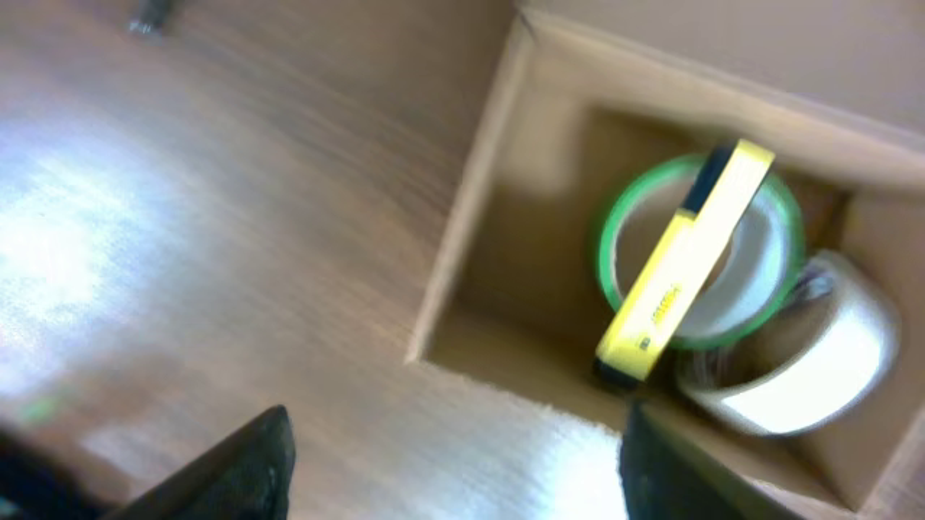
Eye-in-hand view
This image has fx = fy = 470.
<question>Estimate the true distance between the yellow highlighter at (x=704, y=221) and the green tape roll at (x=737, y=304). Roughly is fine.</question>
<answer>48 mm.</answer>
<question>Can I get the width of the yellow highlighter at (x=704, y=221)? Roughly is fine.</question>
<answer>24 mm.</answer>
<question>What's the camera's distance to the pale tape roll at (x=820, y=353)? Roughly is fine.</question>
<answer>181 mm.</answer>
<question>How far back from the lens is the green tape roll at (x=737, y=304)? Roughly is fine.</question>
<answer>214 mm.</answer>
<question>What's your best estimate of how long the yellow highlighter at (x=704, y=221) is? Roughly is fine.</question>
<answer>118 mm.</answer>
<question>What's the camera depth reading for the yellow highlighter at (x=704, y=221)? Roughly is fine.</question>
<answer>194 mm.</answer>
